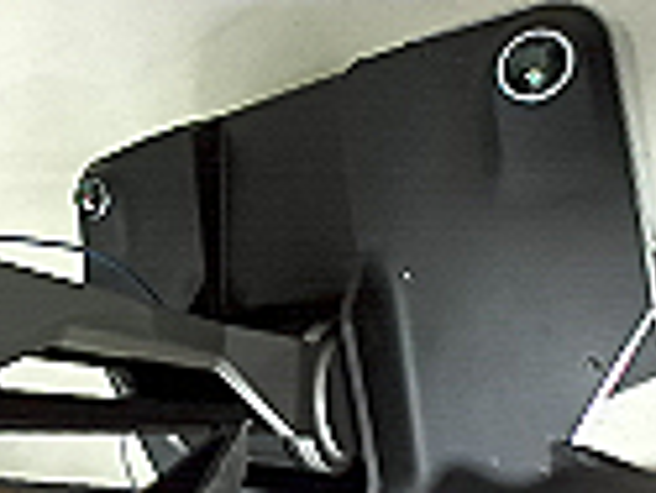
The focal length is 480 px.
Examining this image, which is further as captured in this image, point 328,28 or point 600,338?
point 328,28

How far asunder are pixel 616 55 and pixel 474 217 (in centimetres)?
15.3

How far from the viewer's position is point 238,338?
1.128ft

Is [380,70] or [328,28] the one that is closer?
[380,70]

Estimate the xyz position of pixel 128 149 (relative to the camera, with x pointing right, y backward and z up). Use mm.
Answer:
(-255, -603, 124)

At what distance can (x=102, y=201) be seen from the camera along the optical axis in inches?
24.18

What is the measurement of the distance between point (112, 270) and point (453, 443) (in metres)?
0.46

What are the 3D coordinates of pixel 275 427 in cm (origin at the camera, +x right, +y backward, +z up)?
(-4.0, -36.0, -13.8)

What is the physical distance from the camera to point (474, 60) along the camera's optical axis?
0.39 meters

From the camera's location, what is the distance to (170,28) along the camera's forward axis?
873 millimetres

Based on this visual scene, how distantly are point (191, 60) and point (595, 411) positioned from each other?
0.82 metres

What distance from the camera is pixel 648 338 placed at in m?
0.35

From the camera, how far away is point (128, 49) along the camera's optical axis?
3.041 feet

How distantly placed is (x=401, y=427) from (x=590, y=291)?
0.626 ft

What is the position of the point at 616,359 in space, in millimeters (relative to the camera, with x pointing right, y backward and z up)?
(212, -349, -83)

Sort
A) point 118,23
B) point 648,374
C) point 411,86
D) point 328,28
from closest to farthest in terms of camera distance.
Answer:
1. point 648,374
2. point 411,86
3. point 328,28
4. point 118,23

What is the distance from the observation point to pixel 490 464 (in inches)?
15.22

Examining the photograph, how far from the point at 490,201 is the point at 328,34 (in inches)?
18.71

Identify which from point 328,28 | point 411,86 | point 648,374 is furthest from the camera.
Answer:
point 328,28

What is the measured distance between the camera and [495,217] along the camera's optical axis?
386 millimetres

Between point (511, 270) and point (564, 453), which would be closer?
point (564, 453)

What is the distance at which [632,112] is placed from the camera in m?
0.35

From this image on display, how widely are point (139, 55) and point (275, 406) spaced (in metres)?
0.82
